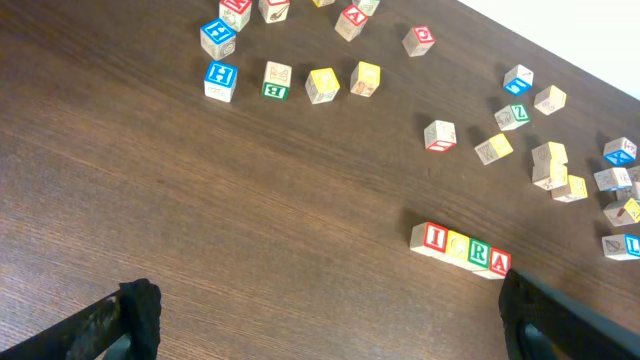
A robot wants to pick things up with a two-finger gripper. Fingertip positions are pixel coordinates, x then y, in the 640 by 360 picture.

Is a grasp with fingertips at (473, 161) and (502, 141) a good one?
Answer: Yes

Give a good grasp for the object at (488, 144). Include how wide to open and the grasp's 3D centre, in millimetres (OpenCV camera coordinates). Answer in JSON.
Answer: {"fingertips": [[469, 133], [508, 169]], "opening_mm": 78, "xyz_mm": [248, -43, 476]}

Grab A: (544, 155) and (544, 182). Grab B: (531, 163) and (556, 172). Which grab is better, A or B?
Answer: B

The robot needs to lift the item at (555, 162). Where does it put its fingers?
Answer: [[536, 144], [540, 188]]

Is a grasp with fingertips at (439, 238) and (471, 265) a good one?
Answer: No

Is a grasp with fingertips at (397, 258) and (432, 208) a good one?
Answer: No

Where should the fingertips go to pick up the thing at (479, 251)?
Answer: [[452, 277], [458, 228]]

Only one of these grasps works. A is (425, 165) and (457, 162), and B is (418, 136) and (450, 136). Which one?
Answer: B

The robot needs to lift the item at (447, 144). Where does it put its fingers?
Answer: [[424, 121], [447, 158]]

